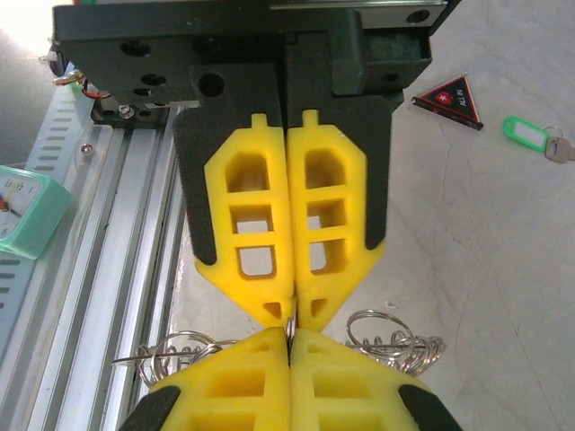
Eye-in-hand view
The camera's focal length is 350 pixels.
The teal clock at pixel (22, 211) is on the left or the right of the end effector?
left

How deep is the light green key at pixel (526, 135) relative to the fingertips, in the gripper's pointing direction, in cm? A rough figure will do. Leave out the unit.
25

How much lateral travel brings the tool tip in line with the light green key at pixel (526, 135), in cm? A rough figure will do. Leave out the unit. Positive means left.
-22

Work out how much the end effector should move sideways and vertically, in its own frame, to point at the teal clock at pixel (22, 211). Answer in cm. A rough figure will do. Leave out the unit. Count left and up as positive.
20, -4

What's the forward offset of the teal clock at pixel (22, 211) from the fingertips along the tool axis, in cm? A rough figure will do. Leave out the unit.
17

